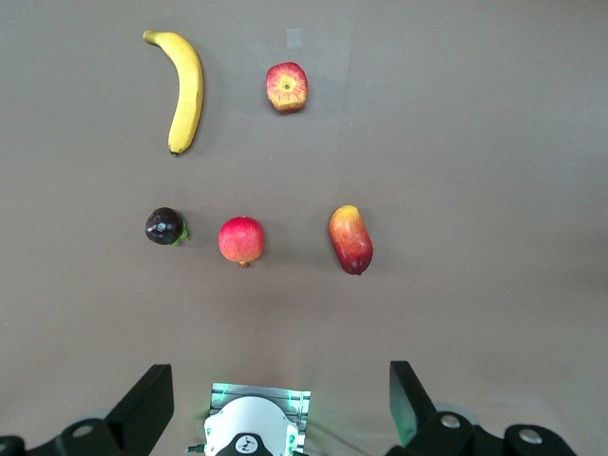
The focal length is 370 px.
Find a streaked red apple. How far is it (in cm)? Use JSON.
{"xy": [286, 78], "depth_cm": 54.7}
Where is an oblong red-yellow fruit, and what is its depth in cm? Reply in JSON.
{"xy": [349, 237], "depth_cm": 60.7}
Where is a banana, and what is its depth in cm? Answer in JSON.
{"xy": [178, 49], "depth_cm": 56.1}
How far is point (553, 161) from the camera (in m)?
0.641
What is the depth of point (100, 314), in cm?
69.4
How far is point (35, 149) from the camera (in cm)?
61.9
